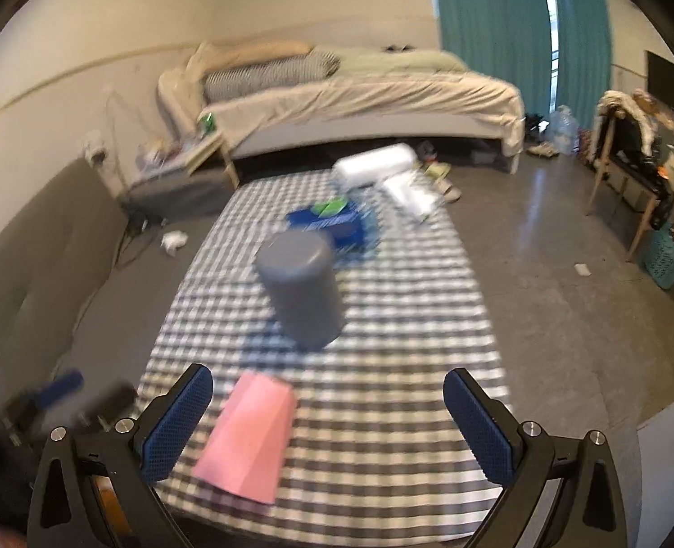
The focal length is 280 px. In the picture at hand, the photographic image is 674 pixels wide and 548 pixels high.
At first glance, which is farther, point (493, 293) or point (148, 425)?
point (493, 293)

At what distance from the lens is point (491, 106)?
1.205m

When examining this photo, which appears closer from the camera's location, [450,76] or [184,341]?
[184,341]

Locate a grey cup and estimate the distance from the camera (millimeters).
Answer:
[303,291], 216 millimeters

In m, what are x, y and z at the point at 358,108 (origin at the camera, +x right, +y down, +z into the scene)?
(0.124, -0.915, 1.339)

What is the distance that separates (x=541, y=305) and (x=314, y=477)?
98.8cm

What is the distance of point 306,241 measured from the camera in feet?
0.742

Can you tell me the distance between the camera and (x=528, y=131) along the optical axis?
225.3cm

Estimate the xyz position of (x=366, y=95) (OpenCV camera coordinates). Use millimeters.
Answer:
(165, -980, 1287)

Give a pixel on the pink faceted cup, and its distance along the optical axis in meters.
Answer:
[247,437], 0.162 meters

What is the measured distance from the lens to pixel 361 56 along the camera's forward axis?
1.624m

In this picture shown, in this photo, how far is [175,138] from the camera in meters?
1.414

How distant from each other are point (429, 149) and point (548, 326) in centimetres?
129.6

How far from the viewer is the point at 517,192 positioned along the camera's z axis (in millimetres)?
1344

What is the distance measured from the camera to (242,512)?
0.155 metres

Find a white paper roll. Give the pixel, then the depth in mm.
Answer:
(375, 165), 460 mm

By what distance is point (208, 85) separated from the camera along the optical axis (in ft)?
4.530

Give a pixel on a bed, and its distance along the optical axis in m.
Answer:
(352, 102), 1.318 m

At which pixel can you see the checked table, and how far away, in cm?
(397, 390), 22.5 cm

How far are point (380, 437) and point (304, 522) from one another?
97 millimetres

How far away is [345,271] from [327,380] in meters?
0.141

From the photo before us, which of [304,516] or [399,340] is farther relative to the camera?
[399,340]

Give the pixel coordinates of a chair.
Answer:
[631, 156]
